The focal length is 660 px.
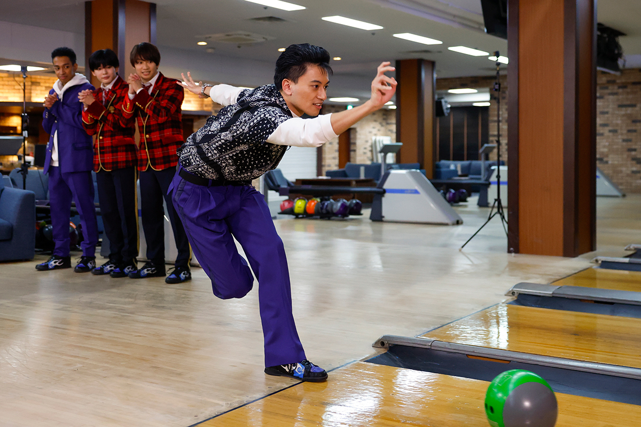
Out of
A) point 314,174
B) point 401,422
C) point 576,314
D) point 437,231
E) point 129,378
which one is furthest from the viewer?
point 314,174

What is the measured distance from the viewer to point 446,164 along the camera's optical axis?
672 inches

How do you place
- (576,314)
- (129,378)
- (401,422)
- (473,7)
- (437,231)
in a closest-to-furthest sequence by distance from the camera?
1. (401,422)
2. (129,378)
3. (576,314)
4. (437,231)
5. (473,7)

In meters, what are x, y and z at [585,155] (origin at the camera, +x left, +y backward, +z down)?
(-2.37, -5.88, -0.52)

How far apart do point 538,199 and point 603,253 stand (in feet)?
2.62

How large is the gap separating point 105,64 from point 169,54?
801 cm

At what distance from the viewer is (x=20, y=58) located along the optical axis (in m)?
10.2

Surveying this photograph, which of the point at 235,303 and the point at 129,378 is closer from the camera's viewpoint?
the point at 129,378

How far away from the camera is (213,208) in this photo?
2.39m

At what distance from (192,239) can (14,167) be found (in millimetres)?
12579

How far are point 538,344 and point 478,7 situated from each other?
7.59 m

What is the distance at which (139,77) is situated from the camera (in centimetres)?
429

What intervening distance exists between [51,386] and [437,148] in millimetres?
18632

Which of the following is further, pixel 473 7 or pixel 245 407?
pixel 473 7

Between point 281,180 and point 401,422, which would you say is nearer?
point 401,422

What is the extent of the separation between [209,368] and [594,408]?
1406 millimetres

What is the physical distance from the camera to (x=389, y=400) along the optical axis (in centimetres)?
222

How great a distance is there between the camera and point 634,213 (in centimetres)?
1037

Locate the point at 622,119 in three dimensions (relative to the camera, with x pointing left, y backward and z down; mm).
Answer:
(-7271, -15844, -2257)

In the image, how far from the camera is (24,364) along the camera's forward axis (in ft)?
8.65

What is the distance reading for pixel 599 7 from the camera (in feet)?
29.3

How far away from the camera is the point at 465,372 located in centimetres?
264

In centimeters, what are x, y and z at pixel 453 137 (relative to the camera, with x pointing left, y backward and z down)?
(-400, -1981, -229)
